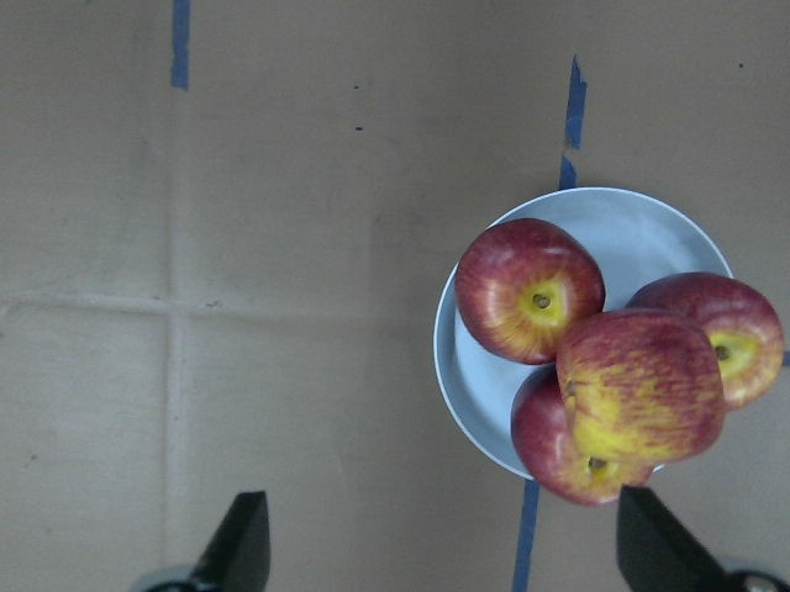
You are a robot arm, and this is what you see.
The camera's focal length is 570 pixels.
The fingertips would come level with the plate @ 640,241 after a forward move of 19.4 cm.
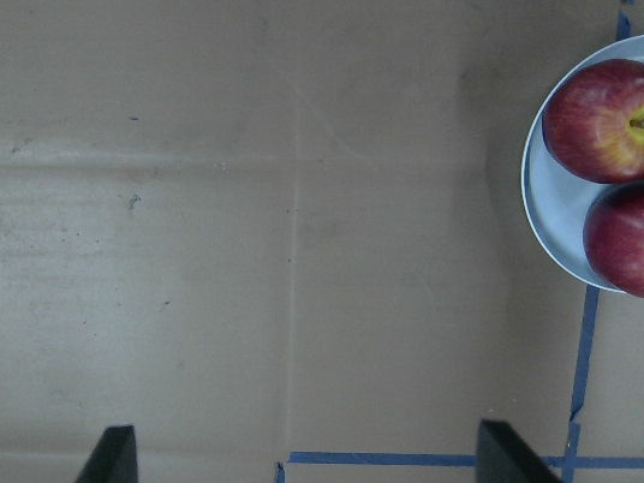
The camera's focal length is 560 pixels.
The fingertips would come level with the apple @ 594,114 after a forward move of 19.0 cm.
